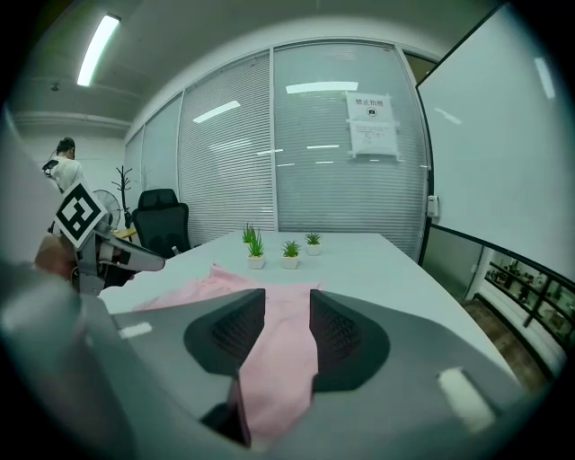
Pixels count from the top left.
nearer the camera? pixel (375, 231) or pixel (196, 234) Pixel (375, 231)
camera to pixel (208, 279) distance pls 33.0 centimeters
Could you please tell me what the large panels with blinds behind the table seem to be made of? They seem to be made of glass.
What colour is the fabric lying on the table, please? Light pink
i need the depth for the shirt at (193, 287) 29.6 centimeters
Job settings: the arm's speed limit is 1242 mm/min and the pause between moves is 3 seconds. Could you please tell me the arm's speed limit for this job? 1242 mm/min
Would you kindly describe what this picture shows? A gripper reaches over a table with a piece of fabric and four small potted plants on it, in an office-like room with an empty chair and a person in the background.
